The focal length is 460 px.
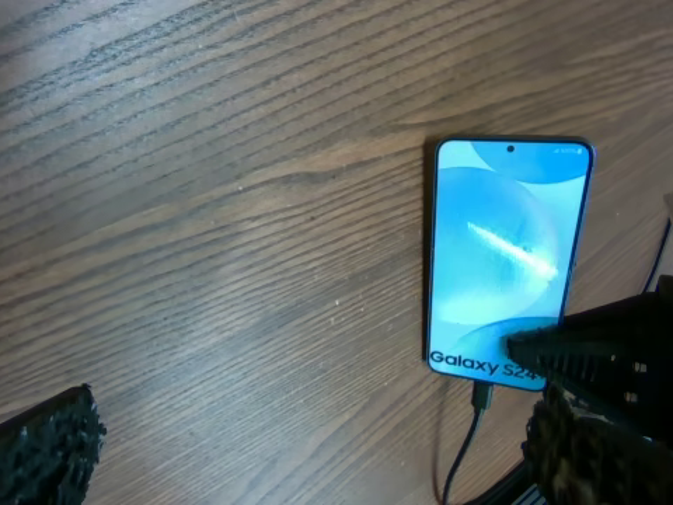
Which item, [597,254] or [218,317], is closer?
[218,317]

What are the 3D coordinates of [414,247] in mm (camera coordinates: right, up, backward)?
(46, 3, -271)

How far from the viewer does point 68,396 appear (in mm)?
85

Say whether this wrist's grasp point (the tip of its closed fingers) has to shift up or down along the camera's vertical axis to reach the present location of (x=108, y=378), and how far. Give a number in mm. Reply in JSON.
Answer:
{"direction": "down", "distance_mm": 20}

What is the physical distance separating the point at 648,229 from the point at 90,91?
1.550ft

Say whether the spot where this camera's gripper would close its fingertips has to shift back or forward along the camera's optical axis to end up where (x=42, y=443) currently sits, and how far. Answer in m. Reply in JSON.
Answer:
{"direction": "back", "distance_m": 0.019}

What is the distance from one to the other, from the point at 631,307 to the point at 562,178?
8.8cm

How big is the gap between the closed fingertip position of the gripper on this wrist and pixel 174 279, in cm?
12.3

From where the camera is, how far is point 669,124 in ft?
1.28

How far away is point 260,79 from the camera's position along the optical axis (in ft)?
0.62

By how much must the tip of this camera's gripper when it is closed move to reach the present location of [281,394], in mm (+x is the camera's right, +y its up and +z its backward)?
(-27, -45, -155)

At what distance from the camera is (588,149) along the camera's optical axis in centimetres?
22.3

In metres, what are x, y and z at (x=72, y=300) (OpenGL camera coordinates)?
(-0.104, -0.019, -0.176)

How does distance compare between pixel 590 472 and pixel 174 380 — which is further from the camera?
pixel 174 380

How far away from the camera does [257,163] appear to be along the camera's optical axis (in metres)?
0.20

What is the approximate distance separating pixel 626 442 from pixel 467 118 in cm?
21.7

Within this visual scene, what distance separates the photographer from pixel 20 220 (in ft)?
0.52

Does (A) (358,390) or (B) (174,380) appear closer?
(B) (174,380)

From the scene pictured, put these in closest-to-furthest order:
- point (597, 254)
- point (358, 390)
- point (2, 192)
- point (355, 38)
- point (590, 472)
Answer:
point (590, 472) < point (2, 192) < point (355, 38) < point (358, 390) < point (597, 254)

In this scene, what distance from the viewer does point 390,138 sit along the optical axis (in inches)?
9.27

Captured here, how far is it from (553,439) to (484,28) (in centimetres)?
22.3

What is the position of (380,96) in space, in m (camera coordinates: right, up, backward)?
(0.021, 0.077, -0.224)

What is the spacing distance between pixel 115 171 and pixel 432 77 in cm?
16.1

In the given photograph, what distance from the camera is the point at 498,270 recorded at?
261 millimetres

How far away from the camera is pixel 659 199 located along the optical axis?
1.401ft

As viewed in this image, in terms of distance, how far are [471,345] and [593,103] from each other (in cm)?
19.3

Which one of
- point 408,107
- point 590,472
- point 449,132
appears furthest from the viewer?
point 449,132
